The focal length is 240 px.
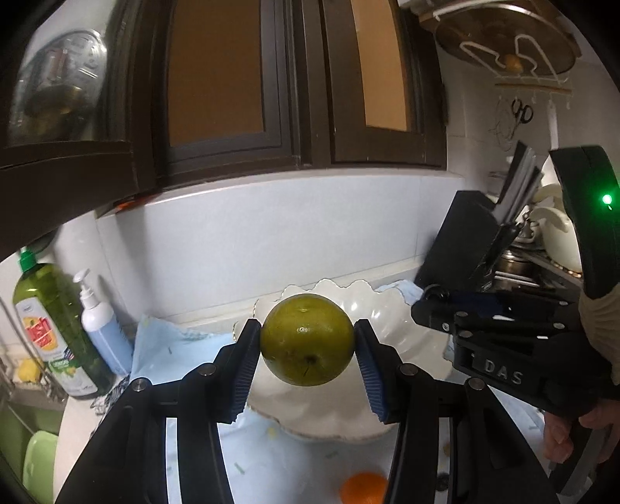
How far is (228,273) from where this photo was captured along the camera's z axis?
36.2 cm

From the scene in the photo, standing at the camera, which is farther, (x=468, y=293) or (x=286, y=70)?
(x=286, y=70)

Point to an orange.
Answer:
[362,487]

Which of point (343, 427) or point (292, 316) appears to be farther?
point (343, 427)

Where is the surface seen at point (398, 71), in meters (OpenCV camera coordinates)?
(0.222, -0.464, 0.405)

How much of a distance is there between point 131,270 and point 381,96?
586mm

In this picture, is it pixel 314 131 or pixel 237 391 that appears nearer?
pixel 237 391

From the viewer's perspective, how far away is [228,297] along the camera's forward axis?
0.378 meters

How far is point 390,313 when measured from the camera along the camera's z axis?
0.358 metres

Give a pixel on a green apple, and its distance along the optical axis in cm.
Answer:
(306,339), 9.9 cm

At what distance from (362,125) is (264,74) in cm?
23.3

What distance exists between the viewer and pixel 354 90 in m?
0.374

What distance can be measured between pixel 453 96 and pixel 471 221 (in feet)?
1.294

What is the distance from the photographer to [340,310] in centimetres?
11.4

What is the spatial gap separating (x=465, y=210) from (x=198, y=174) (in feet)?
1.579

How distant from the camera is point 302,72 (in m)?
0.344

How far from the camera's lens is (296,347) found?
9.8 cm

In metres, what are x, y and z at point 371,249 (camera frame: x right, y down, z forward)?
(0.125, -0.028, 0.451)

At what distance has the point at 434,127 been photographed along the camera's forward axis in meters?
0.475
